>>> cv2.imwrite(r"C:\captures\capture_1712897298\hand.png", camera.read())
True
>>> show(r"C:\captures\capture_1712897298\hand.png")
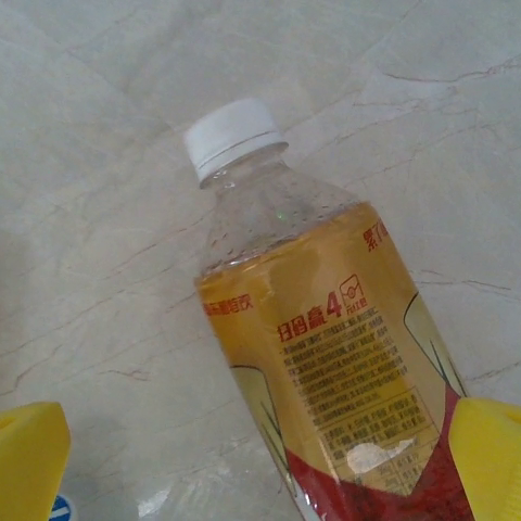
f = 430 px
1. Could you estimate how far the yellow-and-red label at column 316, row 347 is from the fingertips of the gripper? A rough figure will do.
3 cm
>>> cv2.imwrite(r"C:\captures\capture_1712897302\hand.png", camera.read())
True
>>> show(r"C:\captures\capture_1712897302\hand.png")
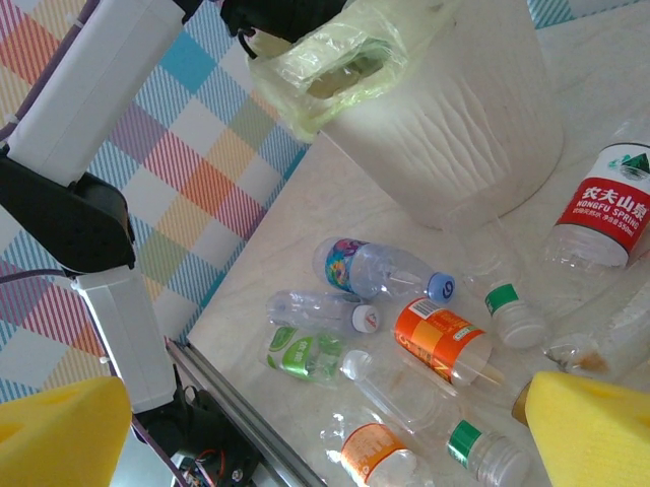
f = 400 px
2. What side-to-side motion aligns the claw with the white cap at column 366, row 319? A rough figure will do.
right 5 cm
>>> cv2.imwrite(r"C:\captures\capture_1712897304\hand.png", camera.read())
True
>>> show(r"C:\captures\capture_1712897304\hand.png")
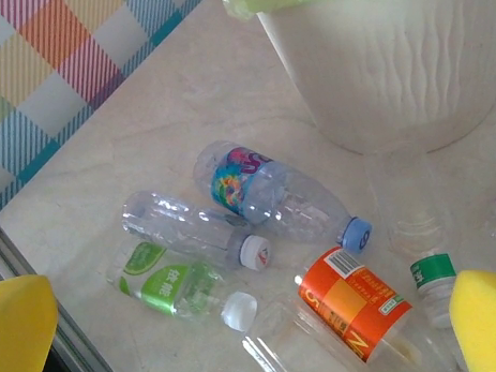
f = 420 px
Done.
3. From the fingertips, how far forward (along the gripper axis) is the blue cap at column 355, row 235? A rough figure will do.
23 cm
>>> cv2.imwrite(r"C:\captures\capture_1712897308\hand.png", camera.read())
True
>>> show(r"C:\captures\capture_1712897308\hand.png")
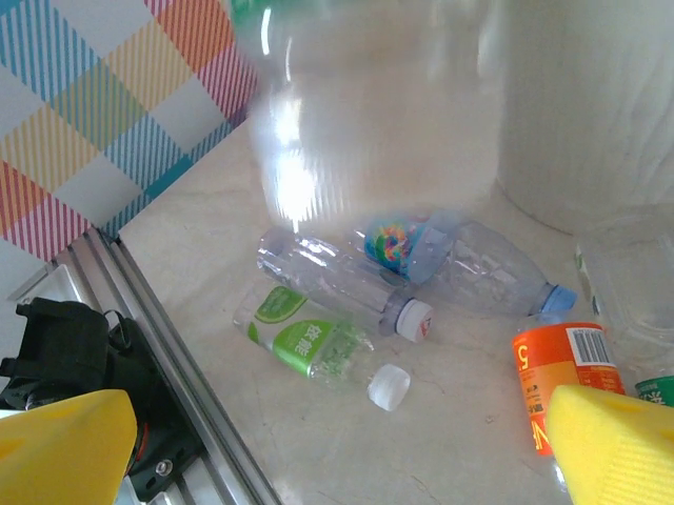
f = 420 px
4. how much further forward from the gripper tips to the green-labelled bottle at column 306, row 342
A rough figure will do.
20 cm
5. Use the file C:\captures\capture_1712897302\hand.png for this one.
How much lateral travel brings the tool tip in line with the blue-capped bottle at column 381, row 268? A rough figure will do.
right 7 cm
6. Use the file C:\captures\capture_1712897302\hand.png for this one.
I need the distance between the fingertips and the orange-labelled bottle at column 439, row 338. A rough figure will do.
30 cm
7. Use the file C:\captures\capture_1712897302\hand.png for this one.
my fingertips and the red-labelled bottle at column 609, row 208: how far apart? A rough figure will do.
34 cm
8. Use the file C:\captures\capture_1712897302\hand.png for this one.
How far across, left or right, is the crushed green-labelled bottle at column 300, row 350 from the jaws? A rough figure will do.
left 3 cm
